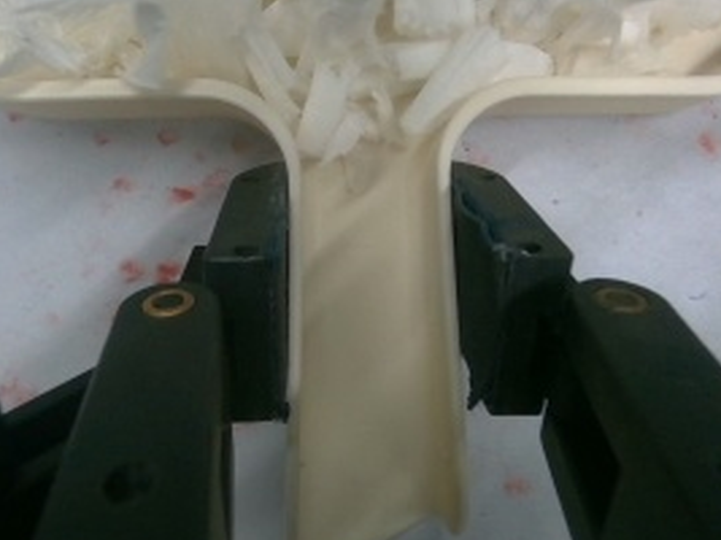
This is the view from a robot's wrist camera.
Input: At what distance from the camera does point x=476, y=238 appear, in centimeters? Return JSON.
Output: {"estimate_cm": 8}
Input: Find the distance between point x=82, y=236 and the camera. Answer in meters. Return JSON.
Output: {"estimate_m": 0.11}
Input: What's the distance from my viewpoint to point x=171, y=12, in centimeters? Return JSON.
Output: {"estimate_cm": 9}
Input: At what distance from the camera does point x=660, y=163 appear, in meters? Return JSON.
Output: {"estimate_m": 0.12}
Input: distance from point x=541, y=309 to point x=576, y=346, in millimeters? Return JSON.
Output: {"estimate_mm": 7}
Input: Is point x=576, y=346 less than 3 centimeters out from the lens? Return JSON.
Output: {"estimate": false}
